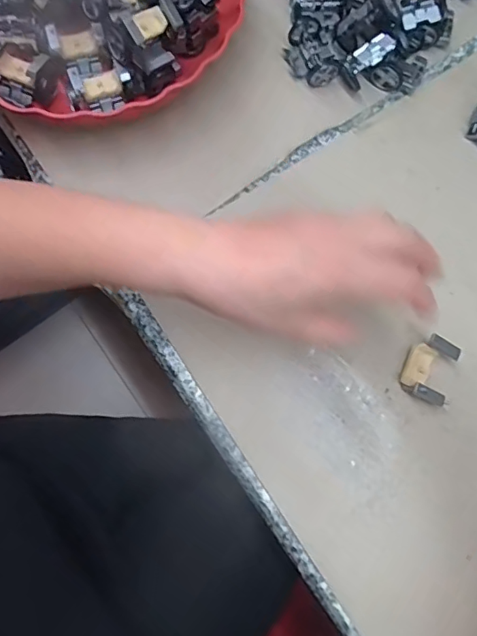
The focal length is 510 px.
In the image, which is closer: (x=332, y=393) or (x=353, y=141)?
(x=332, y=393)

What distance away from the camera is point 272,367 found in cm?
35.9

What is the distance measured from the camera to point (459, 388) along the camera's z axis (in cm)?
36.5

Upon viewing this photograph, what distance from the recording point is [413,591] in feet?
1.115

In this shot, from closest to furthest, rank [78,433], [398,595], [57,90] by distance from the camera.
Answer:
[398,595], [57,90], [78,433]

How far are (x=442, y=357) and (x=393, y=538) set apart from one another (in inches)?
4.77

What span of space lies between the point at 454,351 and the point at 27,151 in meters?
0.345

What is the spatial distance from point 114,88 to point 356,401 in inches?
11.46

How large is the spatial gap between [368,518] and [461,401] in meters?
0.101

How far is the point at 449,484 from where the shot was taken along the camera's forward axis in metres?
0.350

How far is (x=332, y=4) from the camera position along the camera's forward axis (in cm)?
41.6

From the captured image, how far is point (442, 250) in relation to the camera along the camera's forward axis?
15.37 inches

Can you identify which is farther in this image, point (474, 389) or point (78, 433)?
point (78, 433)

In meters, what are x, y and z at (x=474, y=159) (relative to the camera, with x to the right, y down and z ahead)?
(0.185, -0.125, 0.403)

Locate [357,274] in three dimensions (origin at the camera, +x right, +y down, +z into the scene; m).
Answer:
(0.060, -0.022, 0.262)

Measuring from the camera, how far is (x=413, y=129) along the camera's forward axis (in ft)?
1.334

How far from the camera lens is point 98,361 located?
112.7cm

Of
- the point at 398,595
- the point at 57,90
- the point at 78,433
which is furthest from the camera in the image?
the point at 78,433

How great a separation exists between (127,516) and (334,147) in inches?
13.91

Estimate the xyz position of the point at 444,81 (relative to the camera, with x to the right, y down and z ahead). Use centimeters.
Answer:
(17.0, -19.6, 41.7)

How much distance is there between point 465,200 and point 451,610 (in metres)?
0.279

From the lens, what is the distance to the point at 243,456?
344 millimetres
